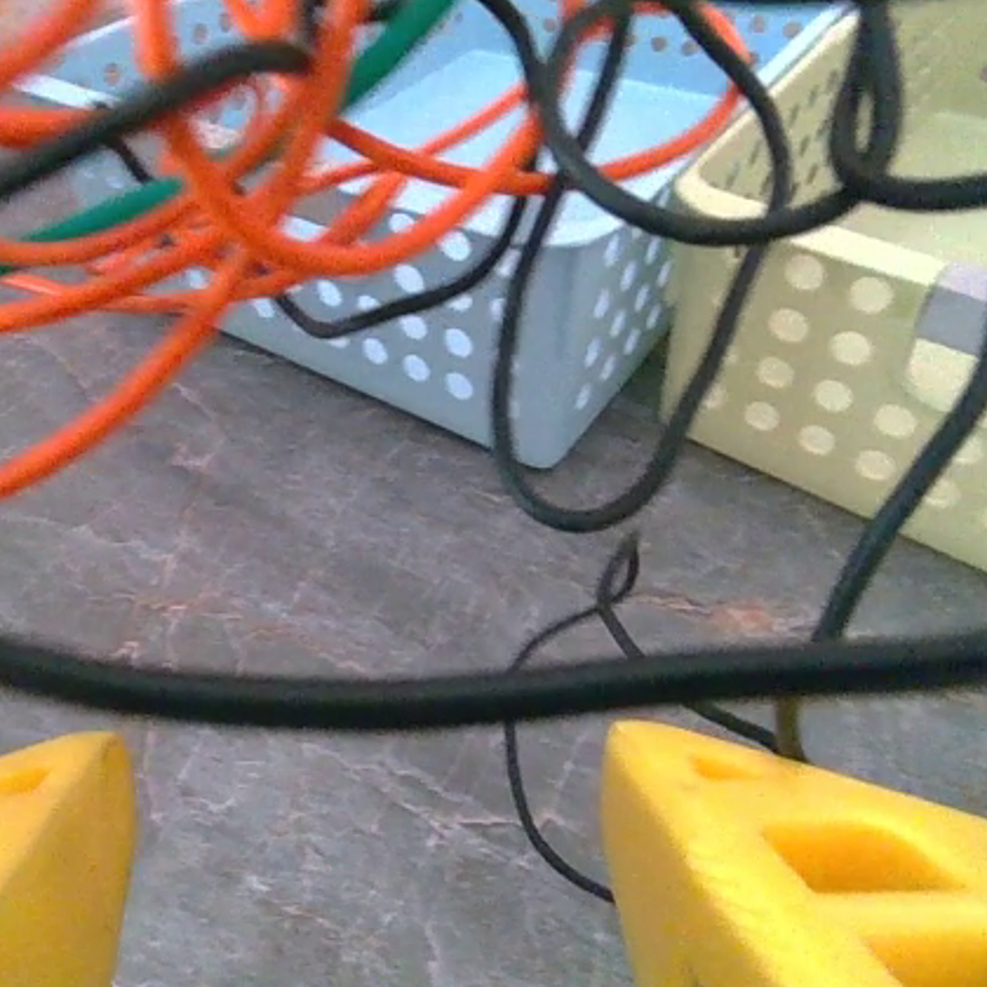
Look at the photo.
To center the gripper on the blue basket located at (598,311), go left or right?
Right
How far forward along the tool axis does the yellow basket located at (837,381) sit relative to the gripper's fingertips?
13.5 cm
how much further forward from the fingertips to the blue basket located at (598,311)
14.7 cm
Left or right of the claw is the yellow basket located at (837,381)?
Right
